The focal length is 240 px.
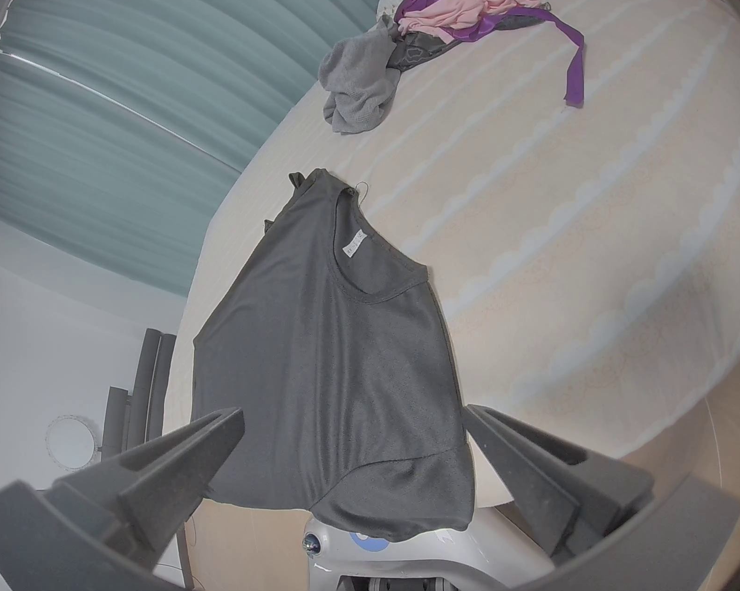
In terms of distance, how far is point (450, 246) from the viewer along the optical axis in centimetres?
19.9

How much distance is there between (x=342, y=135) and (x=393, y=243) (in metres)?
0.32

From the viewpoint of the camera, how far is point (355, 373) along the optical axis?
0.21 meters

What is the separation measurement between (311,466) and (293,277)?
0.24m

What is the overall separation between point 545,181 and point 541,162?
0.02m

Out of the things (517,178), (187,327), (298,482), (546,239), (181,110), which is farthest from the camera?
(181,110)

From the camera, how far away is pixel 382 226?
260mm

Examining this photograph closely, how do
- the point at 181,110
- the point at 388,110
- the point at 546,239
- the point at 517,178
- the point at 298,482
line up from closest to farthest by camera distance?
the point at 546,239 < the point at 517,178 < the point at 298,482 < the point at 388,110 < the point at 181,110

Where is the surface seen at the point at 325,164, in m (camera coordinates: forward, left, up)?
(0.411, 0.080, 0.246)

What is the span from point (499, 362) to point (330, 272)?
0.20m

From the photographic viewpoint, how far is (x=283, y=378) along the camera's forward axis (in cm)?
27.9

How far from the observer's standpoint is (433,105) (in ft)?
0.89

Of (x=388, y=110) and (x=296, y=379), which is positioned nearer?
(x=296, y=379)

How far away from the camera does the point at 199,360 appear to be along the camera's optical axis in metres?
0.53

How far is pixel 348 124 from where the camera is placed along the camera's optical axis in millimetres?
366

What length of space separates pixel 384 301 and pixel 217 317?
1.557 feet

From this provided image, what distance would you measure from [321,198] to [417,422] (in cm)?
33.1

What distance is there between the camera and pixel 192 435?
0.06 meters

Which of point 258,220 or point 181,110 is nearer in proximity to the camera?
point 258,220

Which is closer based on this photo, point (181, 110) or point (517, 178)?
point (517, 178)

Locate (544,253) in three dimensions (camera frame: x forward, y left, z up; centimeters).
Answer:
(14.6, -12.1, 2.8)

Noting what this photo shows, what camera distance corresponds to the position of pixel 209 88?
0.93 meters

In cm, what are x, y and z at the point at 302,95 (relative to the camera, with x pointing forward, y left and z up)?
(115.6, 38.2, 121.1)
